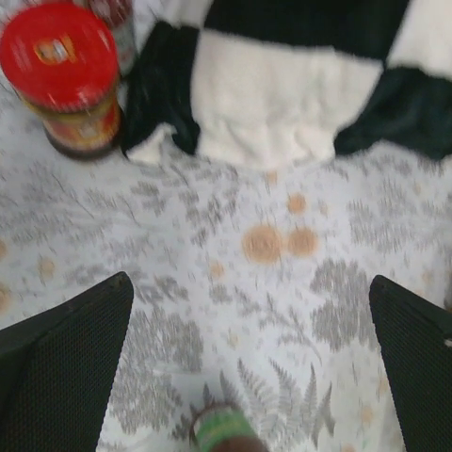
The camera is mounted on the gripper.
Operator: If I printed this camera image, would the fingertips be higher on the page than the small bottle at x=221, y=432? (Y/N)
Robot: Y.
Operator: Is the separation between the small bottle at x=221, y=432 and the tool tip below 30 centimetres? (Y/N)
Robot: Y.
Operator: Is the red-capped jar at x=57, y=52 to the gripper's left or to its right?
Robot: Left.
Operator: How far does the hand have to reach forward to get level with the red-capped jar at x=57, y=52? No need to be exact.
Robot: About 15 centimetres.
